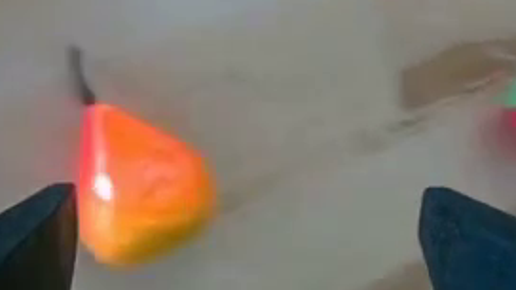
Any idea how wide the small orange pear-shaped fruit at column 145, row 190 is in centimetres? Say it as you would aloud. Three centimetres.
